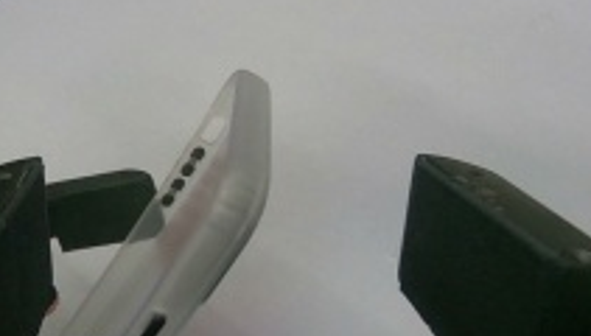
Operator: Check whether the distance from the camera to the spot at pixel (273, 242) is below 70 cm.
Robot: yes
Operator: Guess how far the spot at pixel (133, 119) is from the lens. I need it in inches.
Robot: That's 13.6 in.
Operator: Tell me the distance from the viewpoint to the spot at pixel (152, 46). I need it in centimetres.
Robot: Approximately 37.1 cm.
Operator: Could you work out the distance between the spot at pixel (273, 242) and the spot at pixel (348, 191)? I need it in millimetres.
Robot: 39 mm or so.
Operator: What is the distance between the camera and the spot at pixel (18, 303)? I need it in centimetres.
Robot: Depth: 7.9 cm.
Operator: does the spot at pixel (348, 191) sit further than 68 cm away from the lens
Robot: no
